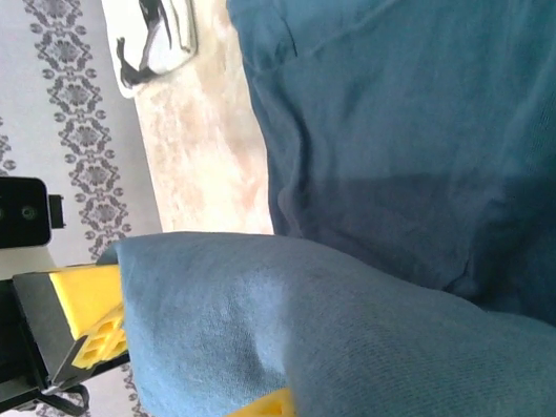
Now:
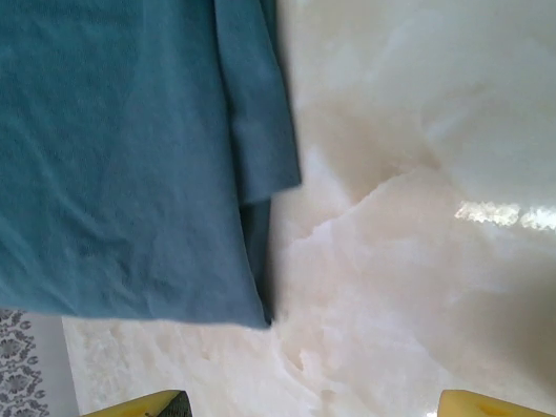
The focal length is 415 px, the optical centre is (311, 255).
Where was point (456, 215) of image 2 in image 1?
out of view
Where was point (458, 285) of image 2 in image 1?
out of view
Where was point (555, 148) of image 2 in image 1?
out of view
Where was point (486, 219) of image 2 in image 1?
out of view
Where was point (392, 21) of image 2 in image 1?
out of view
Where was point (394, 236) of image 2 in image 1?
out of view
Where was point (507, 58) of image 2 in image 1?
out of view
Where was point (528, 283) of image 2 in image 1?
out of view
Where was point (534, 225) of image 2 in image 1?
out of view
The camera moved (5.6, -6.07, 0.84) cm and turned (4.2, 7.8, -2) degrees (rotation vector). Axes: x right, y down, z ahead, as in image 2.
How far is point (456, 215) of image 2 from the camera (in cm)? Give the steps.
In image 1: out of view, so can't triangulate
Depth ≈ 10.3 cm
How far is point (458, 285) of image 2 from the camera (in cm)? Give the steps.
In image 1: out of view, so can't triangulate
Depth ≈ 10.6 cm
